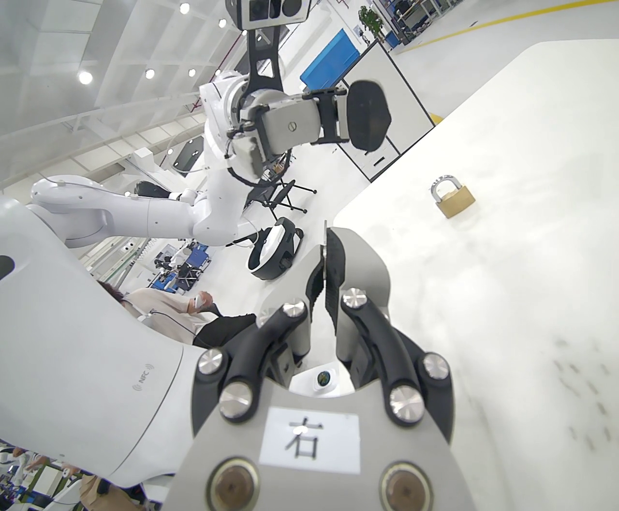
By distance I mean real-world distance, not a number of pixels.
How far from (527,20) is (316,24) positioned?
386.7cm

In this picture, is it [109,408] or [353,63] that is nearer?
[109,408]

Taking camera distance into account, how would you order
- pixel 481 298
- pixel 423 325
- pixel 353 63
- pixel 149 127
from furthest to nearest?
pixel 149 127 > pixel 353 63 > pixel 423 325 > pixel 481 298

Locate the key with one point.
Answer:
[326,233]

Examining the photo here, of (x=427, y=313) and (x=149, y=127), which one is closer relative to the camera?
(x=427, y=313)

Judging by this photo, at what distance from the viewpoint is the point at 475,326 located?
0.222 m

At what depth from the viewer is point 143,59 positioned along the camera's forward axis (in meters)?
3.428

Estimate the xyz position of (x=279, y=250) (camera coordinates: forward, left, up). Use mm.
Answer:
(2341, 320, -91)

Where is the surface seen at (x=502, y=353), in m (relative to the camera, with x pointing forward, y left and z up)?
(0.192, -0.165, -0.098)

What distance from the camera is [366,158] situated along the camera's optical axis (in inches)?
85.65

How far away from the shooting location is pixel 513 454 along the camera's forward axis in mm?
145

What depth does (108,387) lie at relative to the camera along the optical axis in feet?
0.935

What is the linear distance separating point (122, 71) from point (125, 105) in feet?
2.086

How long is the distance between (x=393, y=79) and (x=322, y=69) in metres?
0.598

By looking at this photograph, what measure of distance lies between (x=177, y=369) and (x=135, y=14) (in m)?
4.553

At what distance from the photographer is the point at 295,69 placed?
4849 mm

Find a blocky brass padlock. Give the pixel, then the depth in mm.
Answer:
[451, 196], 319 mm

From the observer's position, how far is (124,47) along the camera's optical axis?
9.859 feet

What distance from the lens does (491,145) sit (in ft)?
1.172
